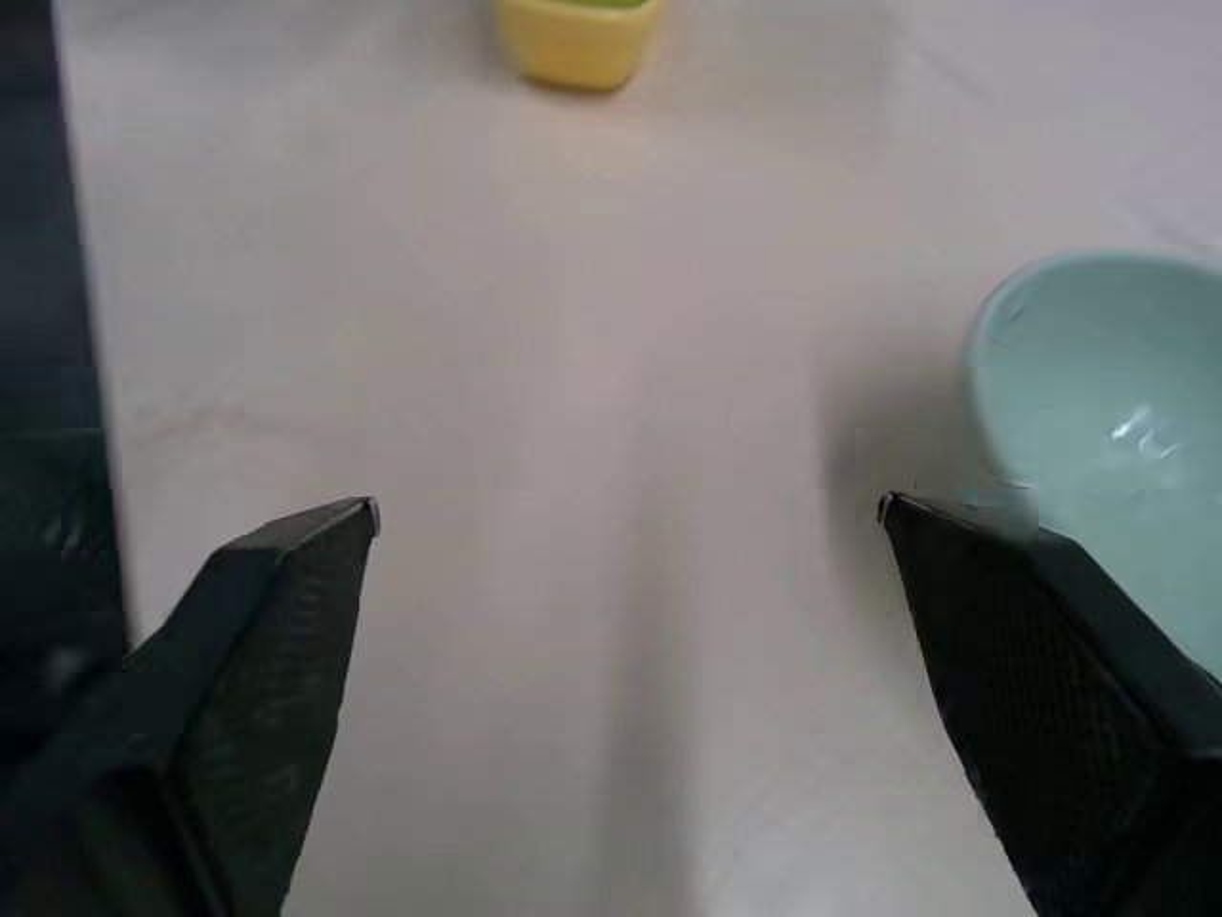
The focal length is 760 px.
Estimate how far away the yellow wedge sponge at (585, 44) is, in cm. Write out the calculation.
Physical size ≈ 5.3 cm
Edge pixels: (505, 44), (644, 44)
Size in the image = 644 - 505 = 139 px
Distance from the camera = focal length × physical size / size in the image = 760 × 5.3 / 139 = 29.0 cm
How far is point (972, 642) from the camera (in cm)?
8.0
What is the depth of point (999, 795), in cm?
7.4
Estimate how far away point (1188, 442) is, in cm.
21.0
